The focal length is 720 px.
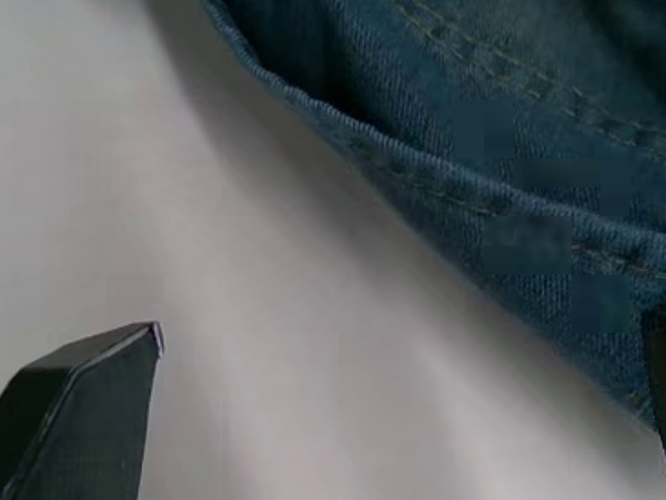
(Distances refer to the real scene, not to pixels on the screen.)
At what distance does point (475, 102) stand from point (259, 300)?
0.070 meters

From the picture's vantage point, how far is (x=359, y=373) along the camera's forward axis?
17.1 centimetres

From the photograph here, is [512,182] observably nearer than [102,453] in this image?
No

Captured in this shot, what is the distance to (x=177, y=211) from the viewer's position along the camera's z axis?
184 millimetres

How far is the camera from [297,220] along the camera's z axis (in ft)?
0.597

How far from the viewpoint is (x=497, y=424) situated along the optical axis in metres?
0.167

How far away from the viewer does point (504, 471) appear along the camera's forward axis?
16.3cm

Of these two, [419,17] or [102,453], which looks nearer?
[102,453]

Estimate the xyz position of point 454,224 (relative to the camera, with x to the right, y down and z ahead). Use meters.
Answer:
(0.025, -0.005, 0.148)

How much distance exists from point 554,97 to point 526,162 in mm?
18

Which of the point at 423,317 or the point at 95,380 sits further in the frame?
the point at 423,317

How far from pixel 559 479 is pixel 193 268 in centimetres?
10.2

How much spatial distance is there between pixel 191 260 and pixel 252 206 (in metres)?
0.021

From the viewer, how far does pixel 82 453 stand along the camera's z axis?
72mm

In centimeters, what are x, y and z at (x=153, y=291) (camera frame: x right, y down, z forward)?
(-4.4, 1.0, 17.7)

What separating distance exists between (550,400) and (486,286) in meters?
0.036

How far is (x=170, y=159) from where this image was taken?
0.188m

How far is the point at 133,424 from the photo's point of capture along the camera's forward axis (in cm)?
9.0

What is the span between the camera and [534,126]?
165mm

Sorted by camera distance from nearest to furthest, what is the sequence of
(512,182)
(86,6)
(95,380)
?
(95,380)
(512,182)
(86,6)

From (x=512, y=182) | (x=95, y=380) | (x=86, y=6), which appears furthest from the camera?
(x=86, y=6)

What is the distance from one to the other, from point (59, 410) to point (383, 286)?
0.115 metres

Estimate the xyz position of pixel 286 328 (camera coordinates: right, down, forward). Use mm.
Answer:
(-11, 19, 174)
